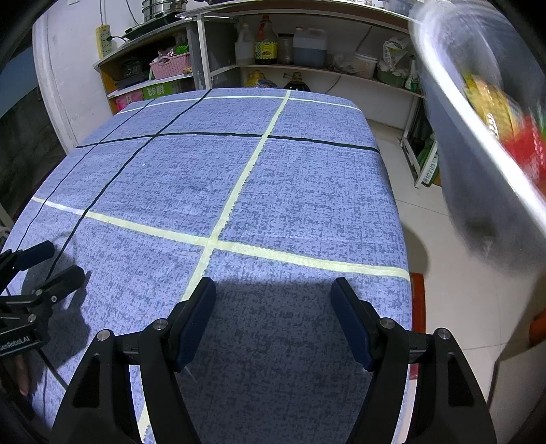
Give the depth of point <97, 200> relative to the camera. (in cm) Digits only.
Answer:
17.2
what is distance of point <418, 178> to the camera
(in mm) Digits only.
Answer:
772
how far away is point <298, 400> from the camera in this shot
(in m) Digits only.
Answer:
0.080
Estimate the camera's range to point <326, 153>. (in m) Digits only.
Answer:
0.204
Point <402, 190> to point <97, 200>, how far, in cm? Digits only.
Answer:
99.3
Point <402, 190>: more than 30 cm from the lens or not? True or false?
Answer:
true
